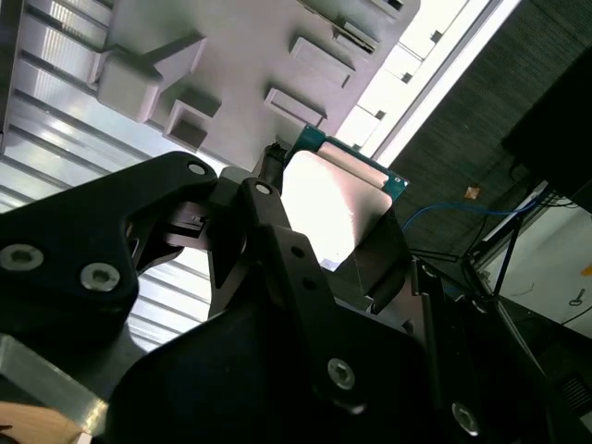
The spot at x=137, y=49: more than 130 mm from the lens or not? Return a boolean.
True

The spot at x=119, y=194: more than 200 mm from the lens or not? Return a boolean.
False

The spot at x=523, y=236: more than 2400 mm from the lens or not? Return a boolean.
False

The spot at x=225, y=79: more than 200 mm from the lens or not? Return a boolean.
True

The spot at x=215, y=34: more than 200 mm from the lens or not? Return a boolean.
True

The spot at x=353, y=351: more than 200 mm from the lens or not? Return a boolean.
False

